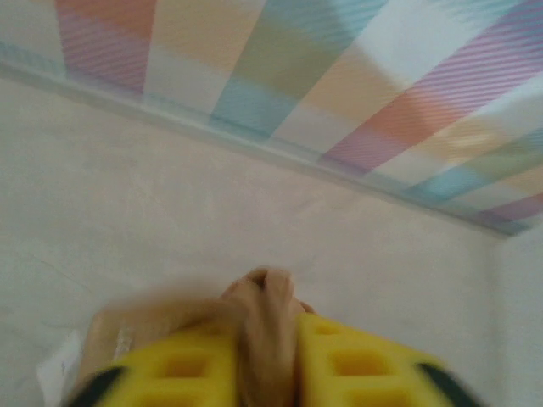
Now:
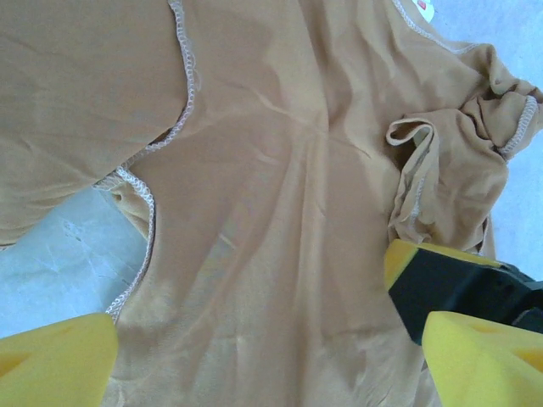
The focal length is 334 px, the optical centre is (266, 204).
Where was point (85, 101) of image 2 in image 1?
out of view
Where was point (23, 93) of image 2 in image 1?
out of view
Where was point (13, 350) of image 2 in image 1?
on the gripper
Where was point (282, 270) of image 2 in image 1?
out of view
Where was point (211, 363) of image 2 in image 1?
out of view
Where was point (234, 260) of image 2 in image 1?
out of view
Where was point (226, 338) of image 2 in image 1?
out of view
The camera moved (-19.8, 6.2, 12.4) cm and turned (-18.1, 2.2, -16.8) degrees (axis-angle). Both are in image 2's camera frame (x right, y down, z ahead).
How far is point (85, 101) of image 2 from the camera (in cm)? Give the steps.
Match in image 1: out of view, so can't triangulate
Estimated depth ≈ 15.4 cm
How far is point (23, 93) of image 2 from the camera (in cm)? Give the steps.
Match in image 1: out of view, so can't triangulate
Estimated depth ≈ 14.3 cm
